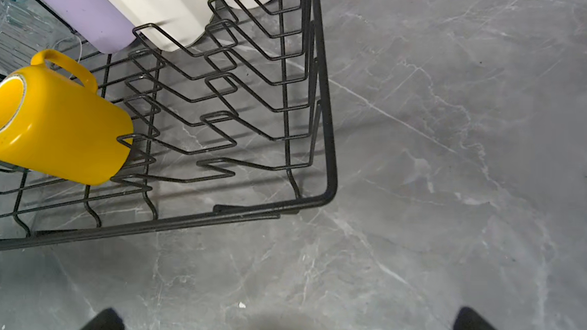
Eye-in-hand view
Is more or less of the yellow mug found on the photo's left half than on its right half? More.
Is the yellow mug lost if only the left half of the frame is kept? No.
